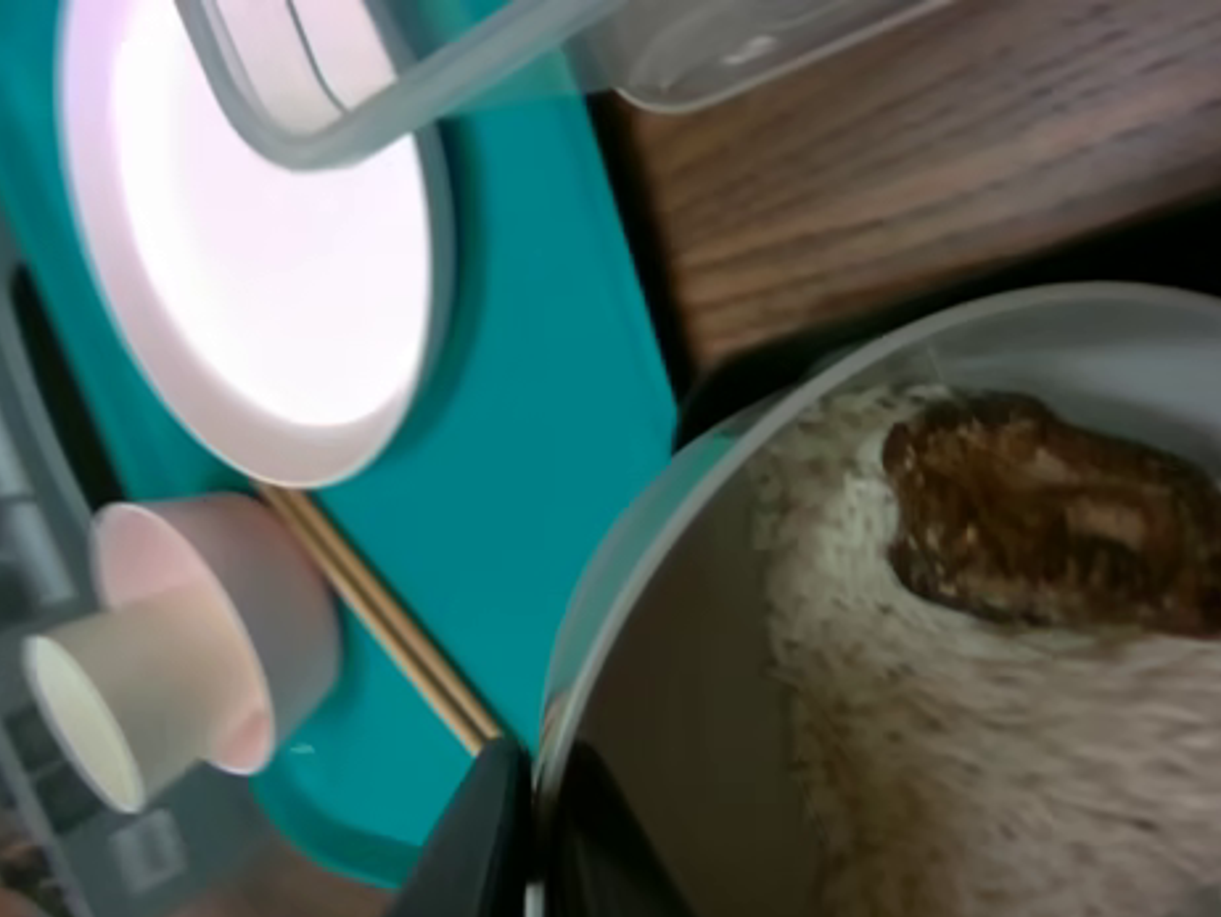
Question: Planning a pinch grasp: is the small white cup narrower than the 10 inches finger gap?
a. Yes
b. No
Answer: a.

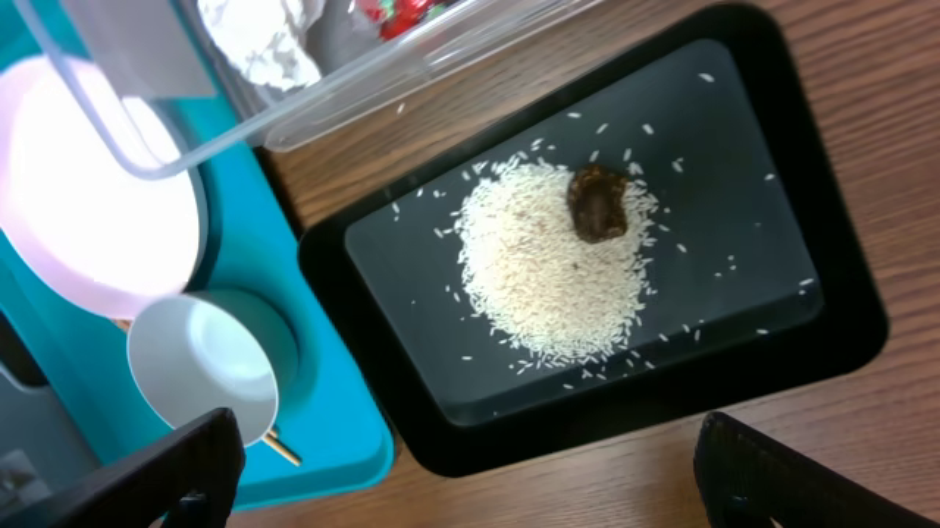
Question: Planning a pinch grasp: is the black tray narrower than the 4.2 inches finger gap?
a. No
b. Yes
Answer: a.

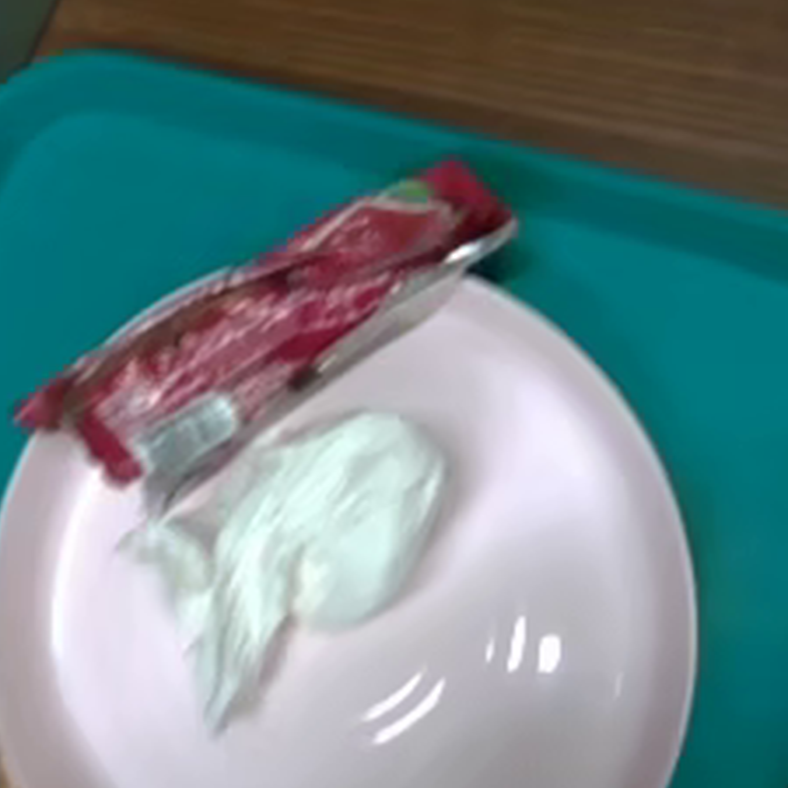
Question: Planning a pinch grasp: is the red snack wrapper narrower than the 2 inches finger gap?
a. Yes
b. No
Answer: a.

